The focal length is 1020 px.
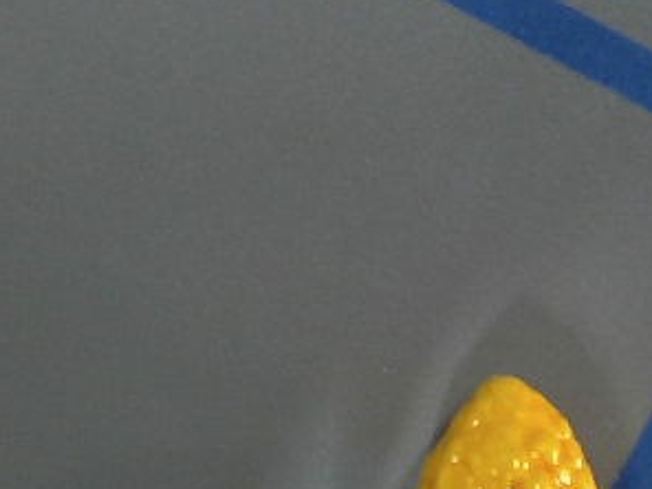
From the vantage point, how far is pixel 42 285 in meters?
0.201

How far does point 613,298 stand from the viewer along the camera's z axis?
0.623ft

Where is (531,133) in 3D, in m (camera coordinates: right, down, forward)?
(0.038, -0.021, 0.187)

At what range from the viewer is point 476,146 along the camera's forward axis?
0.189 m

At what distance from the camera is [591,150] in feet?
0.612

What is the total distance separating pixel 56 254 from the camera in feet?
0.657

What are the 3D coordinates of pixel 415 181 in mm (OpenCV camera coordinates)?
(17, -12, 191)

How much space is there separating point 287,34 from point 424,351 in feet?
0.213

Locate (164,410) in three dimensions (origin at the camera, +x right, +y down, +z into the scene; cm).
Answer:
(-3.1, 3.3, 20.2)

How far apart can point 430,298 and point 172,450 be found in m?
0.059

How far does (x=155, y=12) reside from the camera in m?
0.192

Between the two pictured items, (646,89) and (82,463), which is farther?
(82,463)

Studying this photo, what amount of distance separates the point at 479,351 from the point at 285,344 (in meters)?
0.037

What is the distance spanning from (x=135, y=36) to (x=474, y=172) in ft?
0.221

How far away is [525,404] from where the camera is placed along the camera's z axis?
17.4cm

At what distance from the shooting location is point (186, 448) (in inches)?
7.99

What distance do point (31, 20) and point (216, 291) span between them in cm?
6.0

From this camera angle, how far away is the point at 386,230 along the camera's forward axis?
0.193 meters

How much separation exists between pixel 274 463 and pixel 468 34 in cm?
9.1
